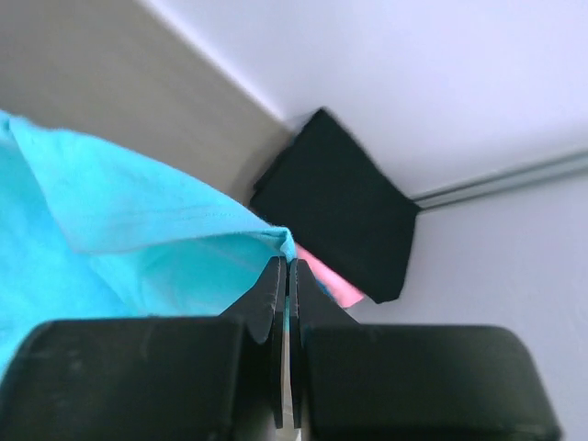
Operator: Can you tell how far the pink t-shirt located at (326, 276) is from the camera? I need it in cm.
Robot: 55.2 centimeters
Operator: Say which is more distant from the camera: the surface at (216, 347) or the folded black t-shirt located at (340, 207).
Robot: The folded black t-shirt located at (340, 207)
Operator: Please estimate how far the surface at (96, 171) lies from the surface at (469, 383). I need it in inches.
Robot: 8.2 inches
